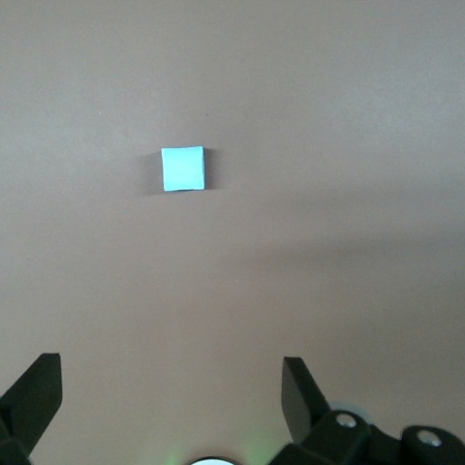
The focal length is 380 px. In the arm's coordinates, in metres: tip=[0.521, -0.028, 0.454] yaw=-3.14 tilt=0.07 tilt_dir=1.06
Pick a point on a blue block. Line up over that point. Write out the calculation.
Blue block: at (183, 164)
Spot straight below the gripper: (199, 232)
Gap right in the image ≈ -0.020 m
Gap up in the image ≈ 0.107 m
Image right, in the arm's axes = (cos(yaw), sin(yaw)) = (cos(-3.14), sin(-3.14)) = (-1.000, -0.002)
Image up, in the arm's axes = (-sin(yaw), cos(yaw)) = (0.002, -1.000)
Move = gap right * image right + gap up * image up = -0.020 * (-1.000, -0.002) + 0.107 * (0.002, -1.000) = (0.020, -0.107) m
Goal = tip + move = (0.521, -0.028) + (0.020, -0.107) = (0.541, -0.135) m
Distance to move = sqrt(0.020^2 + (-0.107)^2) = 0.109 m
Lined up before moving (within 0.02 m)? 0.109 >= 0.02, so no
